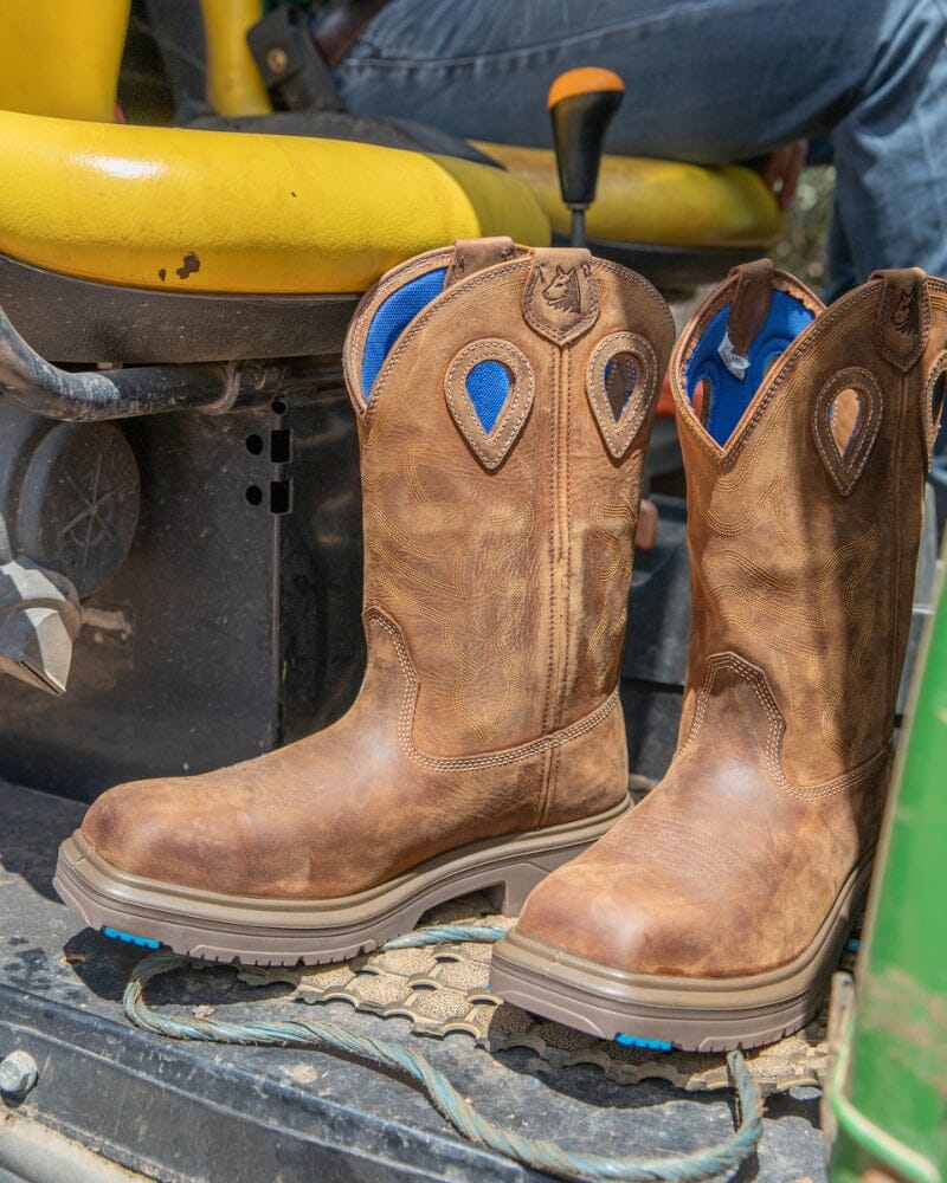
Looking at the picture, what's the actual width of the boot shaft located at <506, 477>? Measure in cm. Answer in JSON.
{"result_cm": 13.8}

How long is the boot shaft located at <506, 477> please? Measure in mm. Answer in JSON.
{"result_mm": 252}

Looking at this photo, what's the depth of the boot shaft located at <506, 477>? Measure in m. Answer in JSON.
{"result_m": 1.006}

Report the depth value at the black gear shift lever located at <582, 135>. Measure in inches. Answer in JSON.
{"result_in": 44.3}

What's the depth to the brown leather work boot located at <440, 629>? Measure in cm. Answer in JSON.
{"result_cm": 101.5}

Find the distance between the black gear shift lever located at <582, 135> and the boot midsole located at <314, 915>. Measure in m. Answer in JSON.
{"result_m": 0.455}

